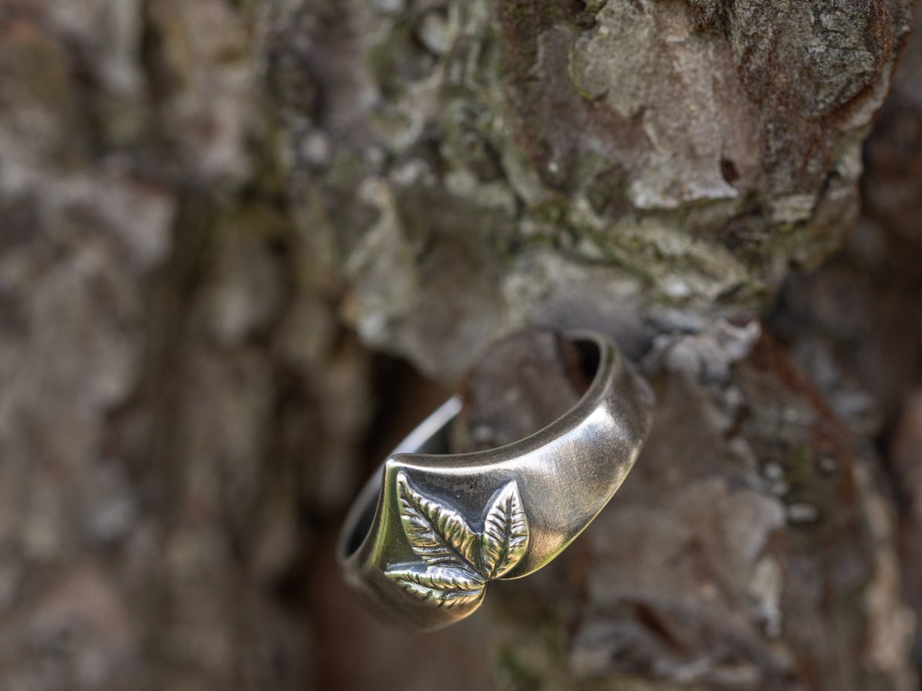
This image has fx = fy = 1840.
From this vantage point, how far off is the leaf motif on ring seen at [458, 545], in inches? No need to be exact. Number only.
Answer: 4
